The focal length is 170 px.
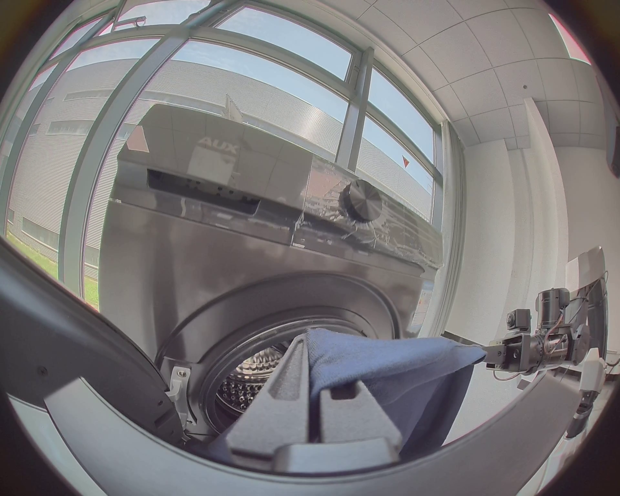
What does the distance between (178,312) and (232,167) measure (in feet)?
0.524

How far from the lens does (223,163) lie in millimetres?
142

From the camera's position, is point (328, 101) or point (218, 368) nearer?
point (218, 368)

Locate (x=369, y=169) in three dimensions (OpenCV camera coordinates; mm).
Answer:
(467, -607, 1188)

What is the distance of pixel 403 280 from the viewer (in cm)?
27.9

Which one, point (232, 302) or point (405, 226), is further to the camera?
point (405, 226)

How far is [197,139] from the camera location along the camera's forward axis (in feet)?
0.429

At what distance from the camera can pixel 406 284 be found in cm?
28.7

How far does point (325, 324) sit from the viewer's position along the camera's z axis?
22.1 cm

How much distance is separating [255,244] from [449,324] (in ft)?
8.485

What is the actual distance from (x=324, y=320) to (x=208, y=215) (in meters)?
0.194

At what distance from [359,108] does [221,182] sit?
4.499 feet

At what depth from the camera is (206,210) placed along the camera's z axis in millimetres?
146

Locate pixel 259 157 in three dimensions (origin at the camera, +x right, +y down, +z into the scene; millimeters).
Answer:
(-52, -95, 160)

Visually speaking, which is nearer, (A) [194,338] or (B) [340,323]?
(A) [194,338]

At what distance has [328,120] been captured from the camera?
1.075m

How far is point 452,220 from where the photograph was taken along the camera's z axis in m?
1.499

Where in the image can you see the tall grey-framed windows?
[354, 122]
